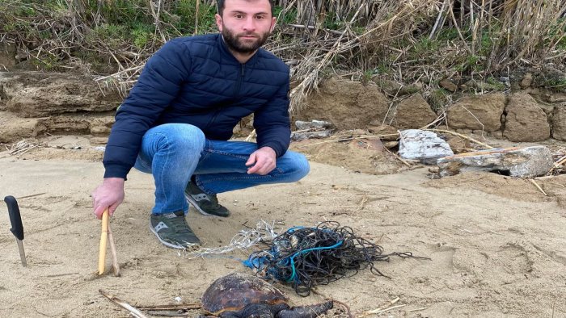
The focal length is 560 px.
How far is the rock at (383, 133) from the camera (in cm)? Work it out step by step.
Endpoints: (367, 129), (398, 129)
Physical size ≈ 31.9 cm
Size in the image = 398 - 367 = 31 px
Distance = focal length · physical size / size in the image = 560 · 31.9 / 31 = 576.3 cm
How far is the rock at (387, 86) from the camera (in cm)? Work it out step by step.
Endpoints: (372, 80), (402, 87)
Physical size ≈ 32.9 cm
Size in the image = √((402 - 372)² + (87 - 80)²) = 31 px
Distance = focal length · physical size / size in the image = 560 · 32.9 / 31 = 594.3 cm
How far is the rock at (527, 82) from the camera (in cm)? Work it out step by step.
Endpoints: (529, 72), (523, 89)
Physical size ≈ 19.5 cm
Size in the image = √((529 - 523)² + (89 - 72)²) = 18 px
Distance = focal length · physical size / size in the image = 560 · 19.5 / 18 = 606.7 cm
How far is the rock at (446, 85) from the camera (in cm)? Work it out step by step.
Endpoints: (439, 80), (457, 89)
Physical size ≈ 21.8 cm
Size in the image = √((457 - 439)² + (89 - 80)²) = 20 px
Distance = focal length · physical size / size in the image = 560 · 21.8 / 20 = 610.4 cm
